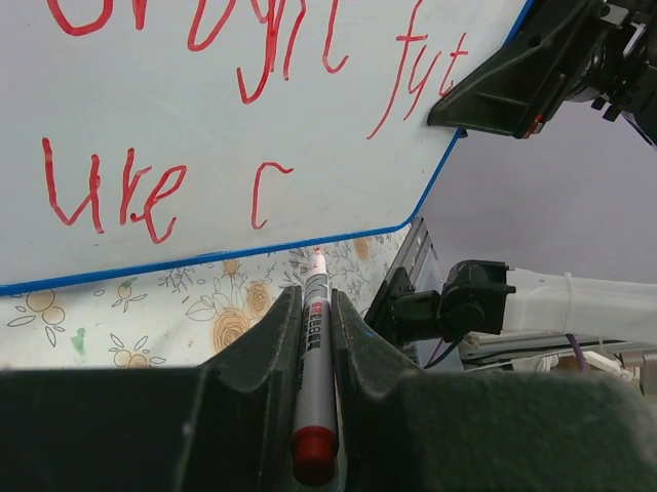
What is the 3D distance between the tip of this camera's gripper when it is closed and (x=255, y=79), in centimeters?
10.7

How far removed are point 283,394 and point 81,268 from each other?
0.168m

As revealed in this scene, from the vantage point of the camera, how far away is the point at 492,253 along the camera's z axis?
75.5cm

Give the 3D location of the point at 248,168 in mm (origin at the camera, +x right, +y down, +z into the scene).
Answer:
(-39, -44, 218)

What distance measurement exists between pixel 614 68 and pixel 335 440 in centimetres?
37.1

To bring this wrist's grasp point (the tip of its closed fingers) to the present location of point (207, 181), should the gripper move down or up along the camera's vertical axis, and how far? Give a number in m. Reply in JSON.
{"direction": "up", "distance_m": 0.053}

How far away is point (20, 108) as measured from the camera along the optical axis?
13.8 cm

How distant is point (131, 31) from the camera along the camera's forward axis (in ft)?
0.472

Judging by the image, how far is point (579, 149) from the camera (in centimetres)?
62.0

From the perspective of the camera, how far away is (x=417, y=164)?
0.304m

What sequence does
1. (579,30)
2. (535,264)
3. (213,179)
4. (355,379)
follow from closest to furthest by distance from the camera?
(355,379) → (213,179) → (579,30) → (535,264)

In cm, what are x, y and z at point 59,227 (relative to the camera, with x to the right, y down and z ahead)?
(-11.5, -1.0, 17.5)

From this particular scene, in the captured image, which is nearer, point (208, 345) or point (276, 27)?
point (276, 27)

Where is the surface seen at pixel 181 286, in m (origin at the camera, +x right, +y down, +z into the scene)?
(-0.090, 0.024, 0.260)

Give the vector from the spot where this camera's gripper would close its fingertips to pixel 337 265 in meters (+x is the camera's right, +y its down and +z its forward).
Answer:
(0.020, 0.000, 0.301)

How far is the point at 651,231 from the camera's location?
0.631m

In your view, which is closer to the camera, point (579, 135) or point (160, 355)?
point (160, 355)

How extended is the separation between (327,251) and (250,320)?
0.502ft

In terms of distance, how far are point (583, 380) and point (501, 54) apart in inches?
11.32

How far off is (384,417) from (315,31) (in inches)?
7.25

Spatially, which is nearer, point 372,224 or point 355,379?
point 355,379

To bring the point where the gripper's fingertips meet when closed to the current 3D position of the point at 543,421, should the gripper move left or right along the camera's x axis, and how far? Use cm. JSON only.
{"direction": "right", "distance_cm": 1.9}

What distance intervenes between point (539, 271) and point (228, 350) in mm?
772

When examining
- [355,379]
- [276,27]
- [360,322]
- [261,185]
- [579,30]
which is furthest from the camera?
[579,30]

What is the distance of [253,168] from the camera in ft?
0.720

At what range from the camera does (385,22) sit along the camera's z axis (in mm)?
204

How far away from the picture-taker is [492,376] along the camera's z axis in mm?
34
